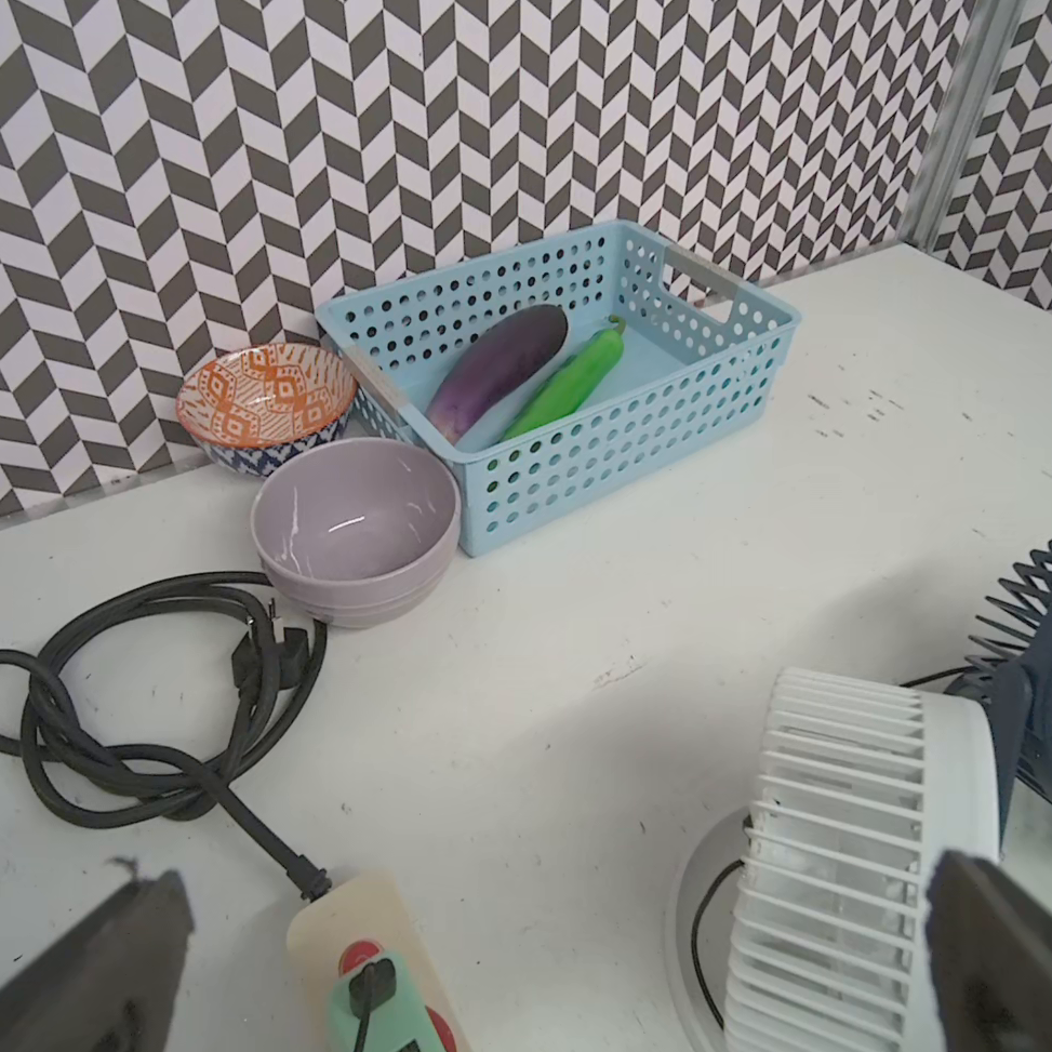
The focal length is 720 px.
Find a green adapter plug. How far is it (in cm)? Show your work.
Position in the image: (381, 1036)
Edges: (327, 1014), (429, 1014)
Apparent span = 429 - 327 = 102 px
Physical span ≈ 3.5 cm
Depth = focal length × physical span / apparent span = 720 × 3.5 / 102 = 24.7 cm
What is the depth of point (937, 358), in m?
0.645
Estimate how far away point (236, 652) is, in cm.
38.2
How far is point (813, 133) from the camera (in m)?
0.700
